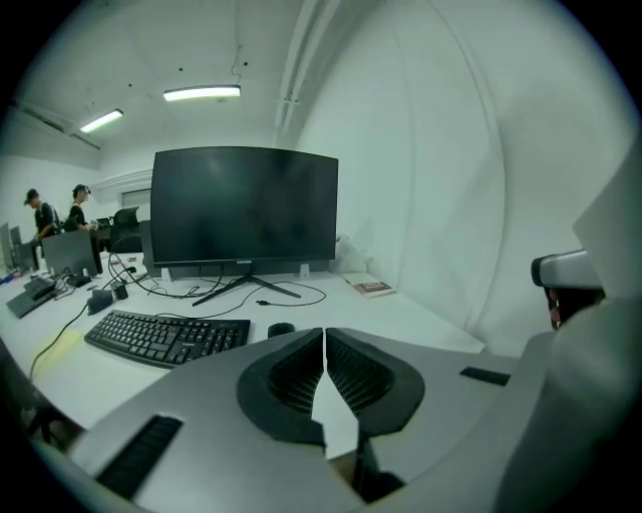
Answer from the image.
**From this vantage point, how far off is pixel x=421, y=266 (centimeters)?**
45.8cm

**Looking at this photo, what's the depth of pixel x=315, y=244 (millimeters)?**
502mm

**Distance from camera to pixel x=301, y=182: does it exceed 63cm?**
No

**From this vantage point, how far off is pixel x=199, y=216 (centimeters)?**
35.1cm

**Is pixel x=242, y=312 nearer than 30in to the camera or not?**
Yes

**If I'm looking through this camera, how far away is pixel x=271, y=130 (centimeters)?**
234.8cm

